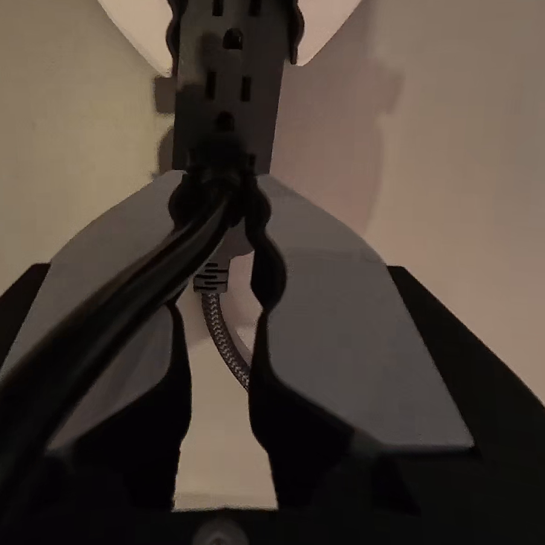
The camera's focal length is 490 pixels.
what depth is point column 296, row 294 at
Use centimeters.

9.1 cm

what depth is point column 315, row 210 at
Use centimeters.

11.4 cm

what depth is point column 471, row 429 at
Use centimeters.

7.2 cm

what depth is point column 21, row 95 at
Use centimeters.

18.1 cm

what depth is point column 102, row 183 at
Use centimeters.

20.3 cm

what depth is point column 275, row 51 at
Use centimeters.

16.8 cm

